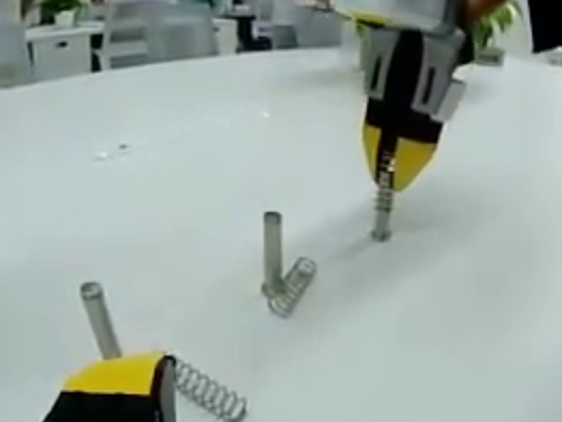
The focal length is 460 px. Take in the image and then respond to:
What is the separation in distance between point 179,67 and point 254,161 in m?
0.719

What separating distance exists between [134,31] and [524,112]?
247.5 centimetres

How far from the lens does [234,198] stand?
1.449 ft

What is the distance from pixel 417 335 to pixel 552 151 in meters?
0.482

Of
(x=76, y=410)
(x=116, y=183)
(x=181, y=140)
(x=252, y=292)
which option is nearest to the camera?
(x=76, y=410)

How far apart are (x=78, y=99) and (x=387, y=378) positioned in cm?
80.6

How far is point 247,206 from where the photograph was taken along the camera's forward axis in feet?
1.401

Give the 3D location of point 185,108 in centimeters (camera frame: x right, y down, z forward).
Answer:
(-16.8, -17.0, 75.7)

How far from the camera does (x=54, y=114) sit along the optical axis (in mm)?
720

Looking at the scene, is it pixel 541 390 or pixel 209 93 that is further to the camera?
pixel 209 93

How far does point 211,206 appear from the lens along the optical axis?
42.5 cm

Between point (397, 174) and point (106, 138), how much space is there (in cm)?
43.8

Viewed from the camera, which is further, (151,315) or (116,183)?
(116,183)

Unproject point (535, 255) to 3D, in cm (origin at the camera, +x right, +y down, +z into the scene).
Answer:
(20.8, 4.3, 33.6)

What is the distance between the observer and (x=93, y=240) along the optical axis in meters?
0.363

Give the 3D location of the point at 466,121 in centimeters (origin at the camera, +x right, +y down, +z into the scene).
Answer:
(31.4, -15.2, 71.7)

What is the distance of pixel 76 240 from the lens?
0.362 m

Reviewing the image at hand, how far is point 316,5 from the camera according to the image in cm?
154.5

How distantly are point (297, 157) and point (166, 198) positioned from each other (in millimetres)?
177

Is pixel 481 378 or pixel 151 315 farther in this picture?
pixel 151 315

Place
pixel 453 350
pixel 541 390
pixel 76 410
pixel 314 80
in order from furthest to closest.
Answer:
pixel 314 80
pixel 453 350
pixel 541 390
pixel 76 410

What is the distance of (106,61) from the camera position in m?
2.668

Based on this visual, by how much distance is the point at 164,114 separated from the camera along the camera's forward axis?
28.37 inches
